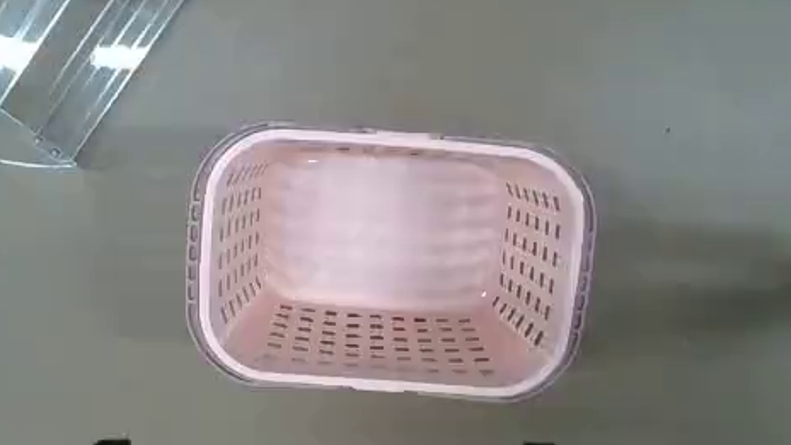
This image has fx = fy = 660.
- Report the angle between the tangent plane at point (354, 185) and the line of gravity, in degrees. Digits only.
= 88
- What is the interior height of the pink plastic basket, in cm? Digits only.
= 17.1
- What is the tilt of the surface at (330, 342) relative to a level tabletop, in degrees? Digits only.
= 85
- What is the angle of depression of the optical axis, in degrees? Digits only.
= 81
